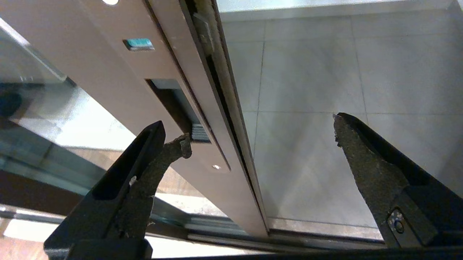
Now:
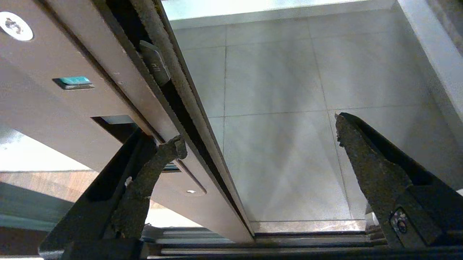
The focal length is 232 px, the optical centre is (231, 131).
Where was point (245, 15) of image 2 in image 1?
[286, 11]
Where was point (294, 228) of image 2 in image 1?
[322, 230]
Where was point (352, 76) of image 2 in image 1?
[396, 79]
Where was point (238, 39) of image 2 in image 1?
[277, 35]
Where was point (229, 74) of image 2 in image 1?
[265, 70]
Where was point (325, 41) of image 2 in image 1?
[369, 41]
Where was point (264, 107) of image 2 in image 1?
[299, 105]
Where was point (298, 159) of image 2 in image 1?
[331, 160]
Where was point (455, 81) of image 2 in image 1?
out of view
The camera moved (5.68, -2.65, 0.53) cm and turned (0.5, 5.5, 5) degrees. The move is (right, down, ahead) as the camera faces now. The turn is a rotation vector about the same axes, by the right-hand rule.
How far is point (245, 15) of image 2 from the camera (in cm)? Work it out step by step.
Same point in image 1: (286, 11)
Lens distortion: small
With the camera's turn undone = (286, 11) rotated by (-0.5, -5.5, -5) degrees = (252, 12)
Disparity in x = 252 - 245 = 7 px, too small to triangulate
Depth ~ 167.6 cm
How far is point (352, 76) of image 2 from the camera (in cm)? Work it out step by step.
Same point in image 1: (396, 79)
Lens distortion: small
With the camera's turn undone = (396, 79) rotated by (-0.5, -5.5, -5) degrees = (360, 72)
Disparity in x = 360 - 352 = 8 px, too small to triangulate
Depth ~ 136.5 cm
